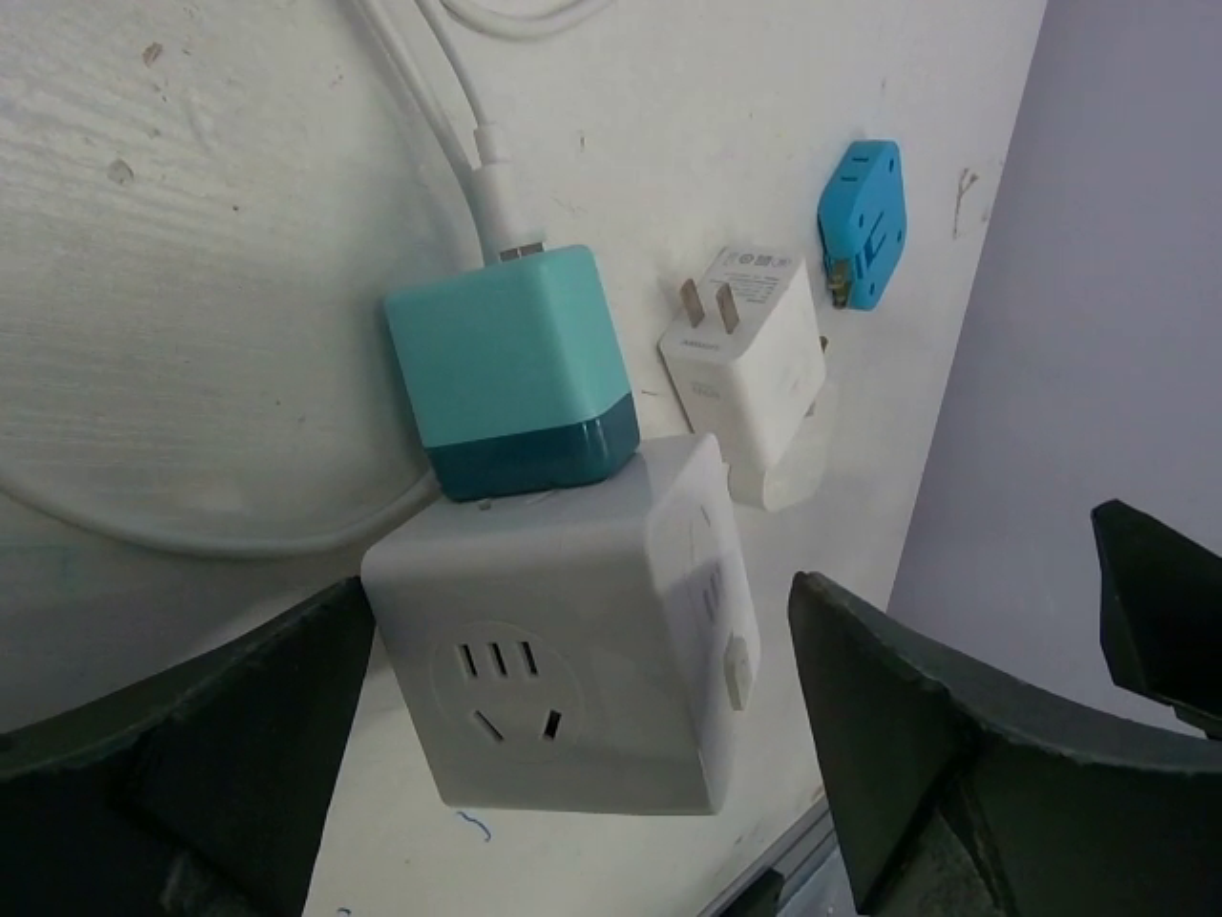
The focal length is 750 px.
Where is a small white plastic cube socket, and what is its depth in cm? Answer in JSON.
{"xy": [569, 635], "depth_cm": 12.7}
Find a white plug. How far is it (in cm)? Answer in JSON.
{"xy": [749, 371], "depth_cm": 22.9}
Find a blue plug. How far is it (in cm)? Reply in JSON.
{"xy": [863, 218], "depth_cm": 31.4}
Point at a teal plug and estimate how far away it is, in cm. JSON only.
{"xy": [510, 362], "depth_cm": 13.9}
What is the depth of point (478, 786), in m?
0.143
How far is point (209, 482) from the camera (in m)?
0.135
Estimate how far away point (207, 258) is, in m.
0.126
